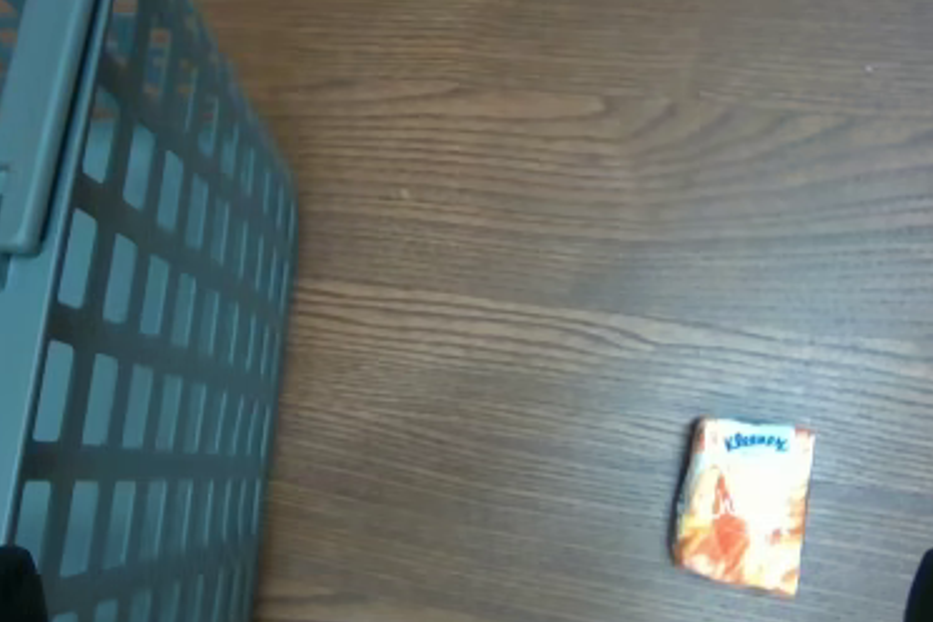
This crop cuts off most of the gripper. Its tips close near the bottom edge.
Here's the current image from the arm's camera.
### How much do the fingers need to go left or right to get in line with the grey basket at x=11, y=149, in mm? Number only. Positive means right.
-103

### From where this photo was taken, how far away is the grey basket, in mm? Number only.
186

### For the hand to aim right at the grey basket, up or down according to its camera?
up

